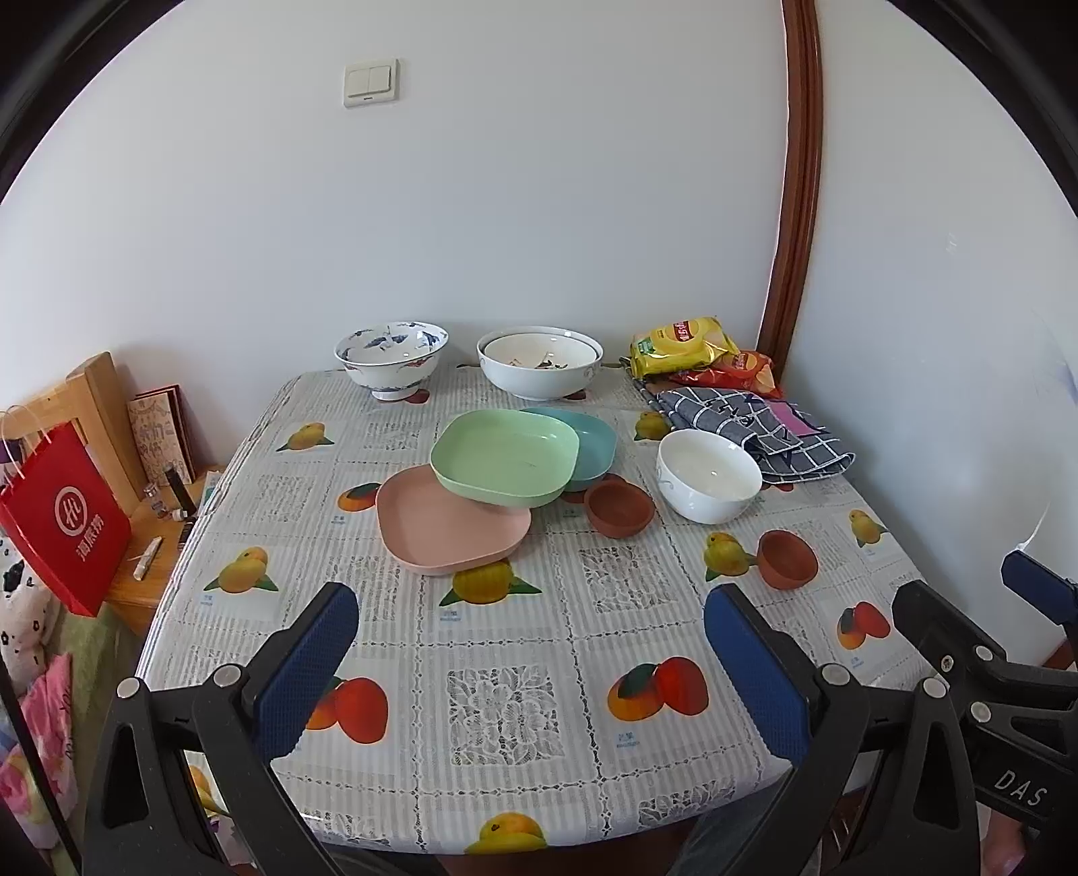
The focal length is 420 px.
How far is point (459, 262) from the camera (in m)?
0.637
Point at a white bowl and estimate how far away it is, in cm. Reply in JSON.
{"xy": [709, 478], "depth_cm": 45.4}
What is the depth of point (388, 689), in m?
0.268
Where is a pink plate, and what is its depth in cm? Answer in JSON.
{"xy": [436, 530], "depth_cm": 39.9}
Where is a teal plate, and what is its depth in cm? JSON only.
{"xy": [597, 436], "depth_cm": 52.2}
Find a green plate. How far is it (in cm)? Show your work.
Pixel: (499, 457)
Opposite edges: (434, 444), (573, 469)
Size in the image = √((573 − 434)² + (469 − 444)²) = 141 px
True size ≈ 14.4 cm
Distance = focal length × true size / size in the image = 420 × 14.4 / 141 = 42.9 cm
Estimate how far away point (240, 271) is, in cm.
55.4
